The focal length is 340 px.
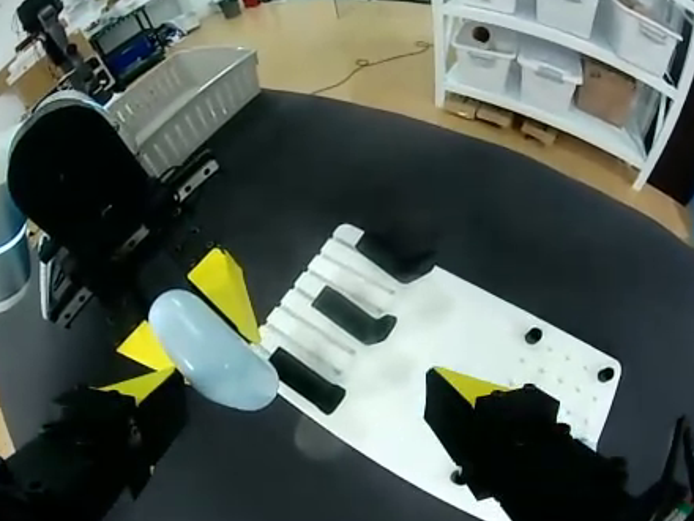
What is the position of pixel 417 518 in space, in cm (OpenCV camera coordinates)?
(5.5, 18.5, 18.4)

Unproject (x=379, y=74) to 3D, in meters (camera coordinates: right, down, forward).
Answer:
(0.214, -1.116, 1.792)

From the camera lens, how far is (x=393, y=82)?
5.665 ft

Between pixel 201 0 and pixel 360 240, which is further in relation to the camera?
pixel 201 0

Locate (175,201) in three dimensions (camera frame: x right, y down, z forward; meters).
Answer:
(-0.090, -0.031, 0.158)

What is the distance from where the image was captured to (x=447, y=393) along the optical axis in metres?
0.09

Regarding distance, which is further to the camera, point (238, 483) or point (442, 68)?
point (442, 68)

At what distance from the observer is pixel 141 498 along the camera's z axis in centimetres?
20.2

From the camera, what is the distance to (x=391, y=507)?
191 mm

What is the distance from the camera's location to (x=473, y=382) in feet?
0.30

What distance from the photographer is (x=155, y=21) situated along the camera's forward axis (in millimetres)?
2651

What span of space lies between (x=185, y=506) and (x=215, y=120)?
47.9cm

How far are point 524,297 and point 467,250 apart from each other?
0.07m

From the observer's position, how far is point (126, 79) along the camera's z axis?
7.738ft

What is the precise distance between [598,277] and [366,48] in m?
2.31

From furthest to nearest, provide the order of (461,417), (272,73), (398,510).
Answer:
(272,73) > (398,510) > (461,417)

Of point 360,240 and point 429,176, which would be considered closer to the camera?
point 360,240

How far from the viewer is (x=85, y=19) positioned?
76.32 inches

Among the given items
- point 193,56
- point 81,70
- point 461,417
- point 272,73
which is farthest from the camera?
point 272,73

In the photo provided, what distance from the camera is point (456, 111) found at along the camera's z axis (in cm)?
150.2

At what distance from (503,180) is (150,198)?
12.77 inches

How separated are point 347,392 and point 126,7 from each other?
4.17 m

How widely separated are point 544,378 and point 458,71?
158.7 centimetres
